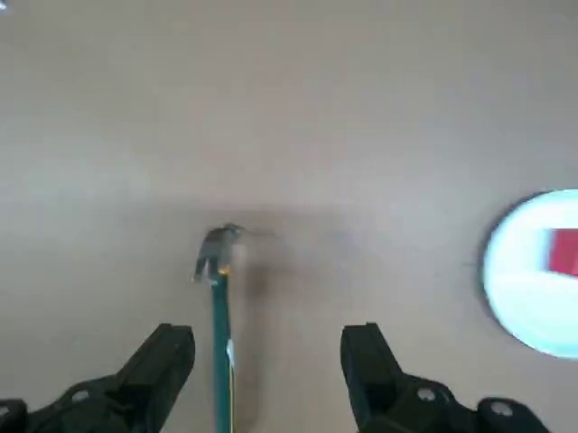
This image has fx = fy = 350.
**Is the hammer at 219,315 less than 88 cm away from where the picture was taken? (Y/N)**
Y

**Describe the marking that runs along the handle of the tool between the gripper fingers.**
A thin yellow stripe runs along the side of the green handle.

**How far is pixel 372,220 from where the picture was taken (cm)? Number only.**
41.5

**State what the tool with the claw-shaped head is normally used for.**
It is normally used for driving in nails and pulling them out.

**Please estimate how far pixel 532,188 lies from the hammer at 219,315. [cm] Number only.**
39.6

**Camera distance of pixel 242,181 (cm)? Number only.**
42.7

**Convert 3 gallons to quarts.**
12 quarts

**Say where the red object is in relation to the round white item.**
On top of it

